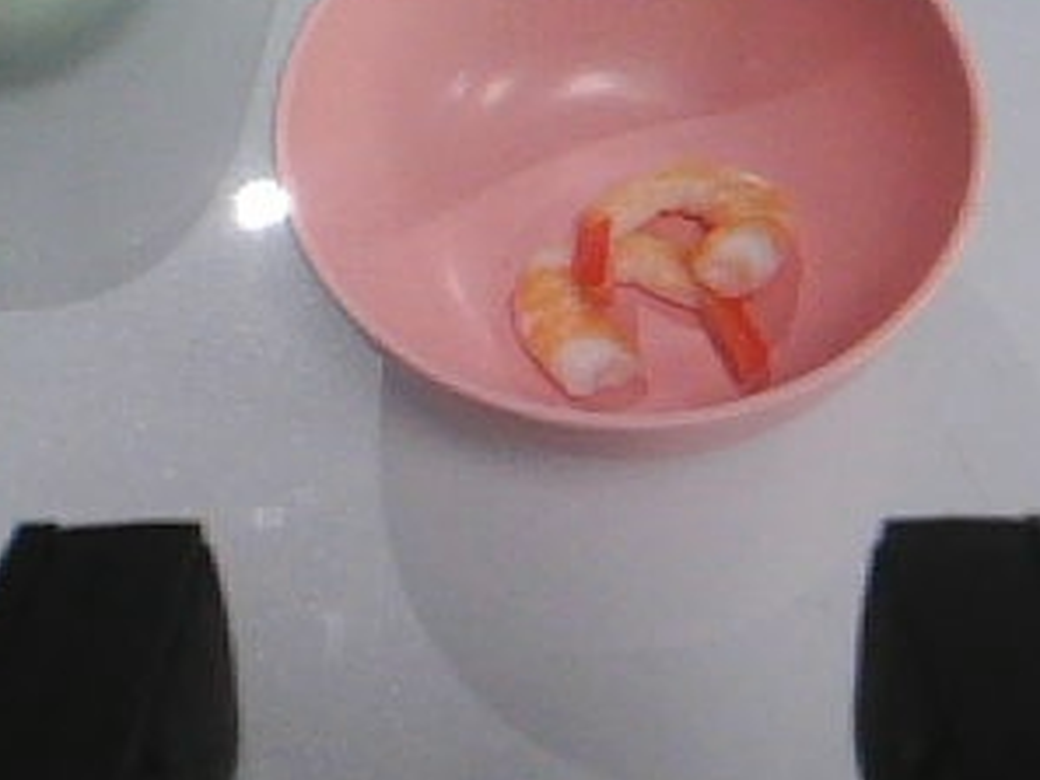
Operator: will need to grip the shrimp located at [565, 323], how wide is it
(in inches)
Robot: about 0.7 in
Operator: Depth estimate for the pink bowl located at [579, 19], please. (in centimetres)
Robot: about 37.3 cm
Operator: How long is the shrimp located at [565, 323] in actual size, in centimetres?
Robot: about 3.0 cm
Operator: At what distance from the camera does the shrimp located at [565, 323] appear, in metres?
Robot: about 0.352 m
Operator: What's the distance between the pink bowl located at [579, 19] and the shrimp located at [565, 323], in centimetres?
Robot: about 6.8 cm
